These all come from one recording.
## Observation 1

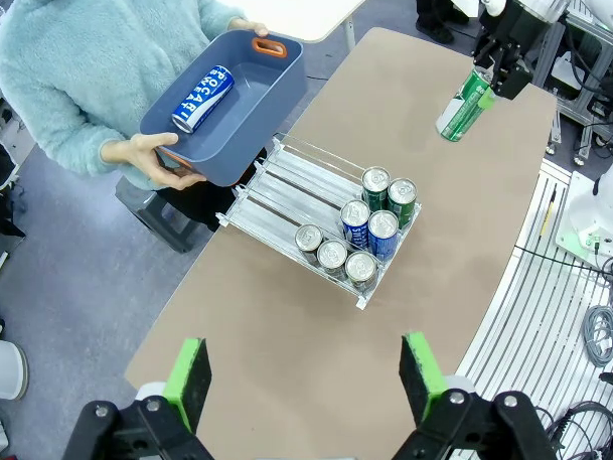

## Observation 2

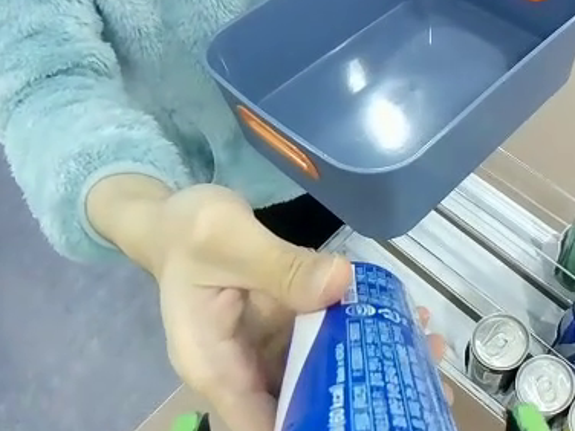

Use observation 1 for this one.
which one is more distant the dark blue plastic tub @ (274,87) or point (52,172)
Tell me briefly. Probably point (52,172).
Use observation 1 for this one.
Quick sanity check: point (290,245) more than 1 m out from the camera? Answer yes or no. No
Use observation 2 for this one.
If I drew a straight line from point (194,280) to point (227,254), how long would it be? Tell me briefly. It's about 0.02 m.
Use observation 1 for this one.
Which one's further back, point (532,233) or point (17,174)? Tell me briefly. It would be point (17,174).
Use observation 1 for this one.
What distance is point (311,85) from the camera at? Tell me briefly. Depth: 2.12 m.
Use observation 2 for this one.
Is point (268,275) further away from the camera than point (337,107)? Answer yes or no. No
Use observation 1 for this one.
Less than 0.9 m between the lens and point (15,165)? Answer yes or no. No
